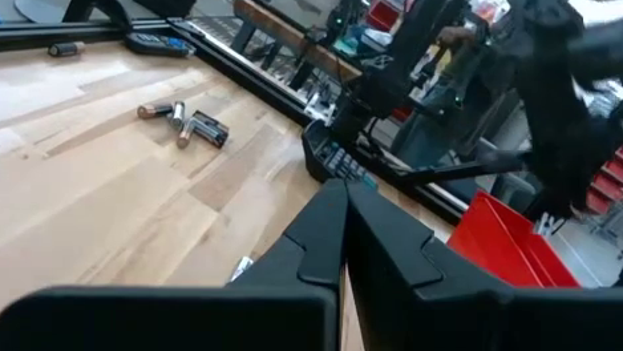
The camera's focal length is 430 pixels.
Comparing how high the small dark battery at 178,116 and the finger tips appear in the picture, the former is higher.
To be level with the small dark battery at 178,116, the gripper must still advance 39.4 centimetres.
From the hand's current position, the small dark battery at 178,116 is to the left.
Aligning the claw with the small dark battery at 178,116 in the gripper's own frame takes 16.9 centimetres to the left and 10.9 centimetres down.
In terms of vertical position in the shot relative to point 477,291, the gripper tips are further up.
